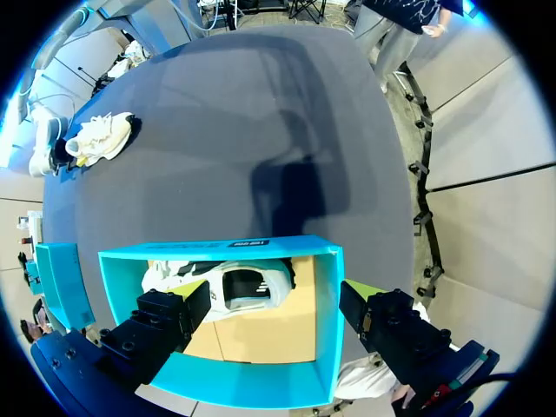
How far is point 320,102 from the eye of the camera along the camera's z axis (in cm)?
34.0

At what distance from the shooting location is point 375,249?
326 mm

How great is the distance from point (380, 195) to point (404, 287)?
22.3 centimetres

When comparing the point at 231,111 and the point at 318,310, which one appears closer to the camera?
the point at 318,310

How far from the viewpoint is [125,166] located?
1.124 ft

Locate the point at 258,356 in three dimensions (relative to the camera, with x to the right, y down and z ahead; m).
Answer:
(-0.039, 0.316, 0.312)

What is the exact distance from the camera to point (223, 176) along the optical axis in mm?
336

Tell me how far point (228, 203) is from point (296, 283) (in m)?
0.196

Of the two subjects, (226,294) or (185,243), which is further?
(185,243)

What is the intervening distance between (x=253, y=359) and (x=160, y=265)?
0.931 ft

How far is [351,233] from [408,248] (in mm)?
156

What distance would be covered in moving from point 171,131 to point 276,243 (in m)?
0.346

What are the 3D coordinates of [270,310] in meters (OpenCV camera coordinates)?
(-0.011, 0.188, 0.319)

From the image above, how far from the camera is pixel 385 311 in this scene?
0.208 feet

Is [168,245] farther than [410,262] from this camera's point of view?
No

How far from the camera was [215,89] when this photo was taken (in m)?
0.345

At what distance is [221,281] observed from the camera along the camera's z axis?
22.3 centimetres

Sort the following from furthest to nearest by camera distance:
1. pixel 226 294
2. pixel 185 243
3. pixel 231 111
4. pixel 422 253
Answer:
1. pixel 422 253
2. pixel 231 111
3. pixel 185 243
4. pixel 226 294

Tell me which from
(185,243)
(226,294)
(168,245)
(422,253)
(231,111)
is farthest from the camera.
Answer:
(422,253)

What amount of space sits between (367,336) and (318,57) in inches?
21.69

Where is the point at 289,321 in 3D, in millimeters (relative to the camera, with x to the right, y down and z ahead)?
(26, 213, 317)

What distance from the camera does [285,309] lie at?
319 mm

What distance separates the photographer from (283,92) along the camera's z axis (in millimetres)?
343
